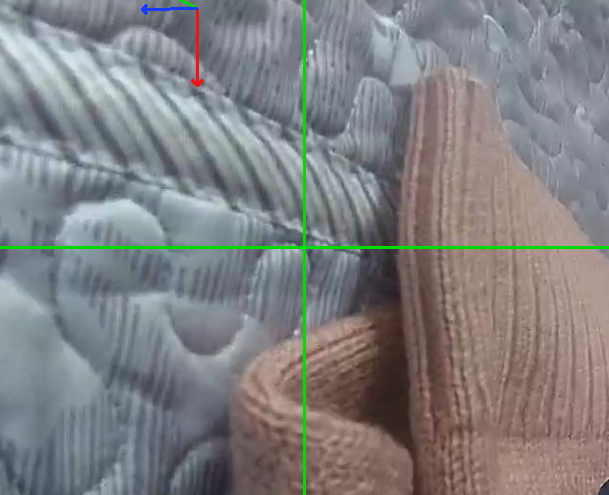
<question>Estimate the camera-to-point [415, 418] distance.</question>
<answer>9.2 cm</answer>
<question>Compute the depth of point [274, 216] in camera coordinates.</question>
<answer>9.3 cm</answer>
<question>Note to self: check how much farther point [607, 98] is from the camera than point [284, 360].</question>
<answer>14.2 cm</answer>
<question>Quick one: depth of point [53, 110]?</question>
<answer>6.6 cm</answer>
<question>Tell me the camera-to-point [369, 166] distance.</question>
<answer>11.3 cm</answer>
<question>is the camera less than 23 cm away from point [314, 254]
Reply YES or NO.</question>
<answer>YES</answer>
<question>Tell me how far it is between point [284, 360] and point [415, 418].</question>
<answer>2.5 cm</answer>
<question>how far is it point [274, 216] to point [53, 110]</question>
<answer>4.1 cm</answer>
